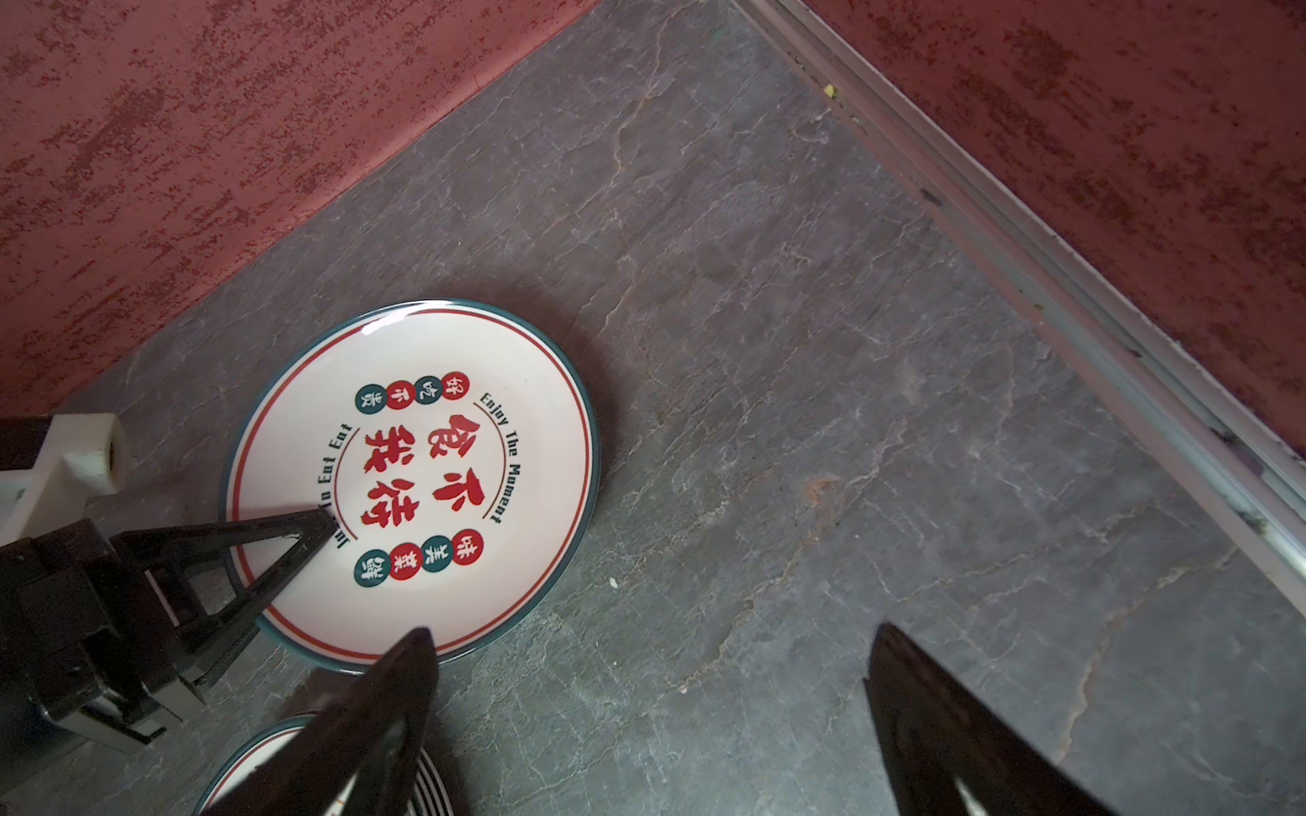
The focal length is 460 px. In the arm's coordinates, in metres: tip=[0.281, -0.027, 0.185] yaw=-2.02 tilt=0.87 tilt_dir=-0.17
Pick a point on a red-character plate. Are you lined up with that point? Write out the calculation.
Red-character plate: pixel (416, 481)
Going straight down, the gripper lands at: (741, 608)
Offset right in the picture ≈ -0.194 m
Offset up in the picture ≈ 0.071 m
Picture right, in the arm's axes = (cos(yaw), sin(yaw)) = (cos(-2.02), sin(-2.02)) = (-0.434, -0.901)
Picture up, in the arm's axes = (-sin(yaw), cos(yaw)) = (0.901, -0.434)
Move = offset right × picture right + offset up × picture up = -0.194 × (-0.434, -0.901) + 0.071 × (0.901, -0.434) = (0.148, 0.144) m
Goal = tip + move = (0.281, -0.027) + (0.148, 0.144) = (0.429, 0.117) m
Length of the move = √(0.148² + 0.144²) = 0.206 m
Lined up (within 0.02 m)? 0.206 ≥ 0.02, so no
